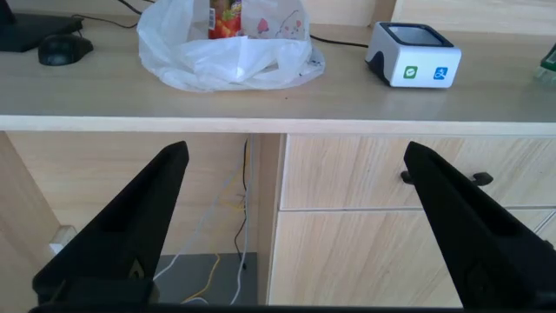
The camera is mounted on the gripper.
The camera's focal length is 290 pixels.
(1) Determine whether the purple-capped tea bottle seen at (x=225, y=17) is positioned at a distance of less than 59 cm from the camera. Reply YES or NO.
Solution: YES.
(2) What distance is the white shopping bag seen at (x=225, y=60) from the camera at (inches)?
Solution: Somewhere near 10.9 in.
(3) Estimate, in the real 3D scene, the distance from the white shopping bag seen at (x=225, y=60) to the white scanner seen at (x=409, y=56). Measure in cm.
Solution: Close to 25.2 cm.
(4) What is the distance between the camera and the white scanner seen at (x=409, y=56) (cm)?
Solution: 38.1 cm or so.
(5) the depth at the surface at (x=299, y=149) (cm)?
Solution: Roughly 34.2 cm.
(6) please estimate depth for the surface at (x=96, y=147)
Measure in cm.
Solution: It's 84.9 cm away.
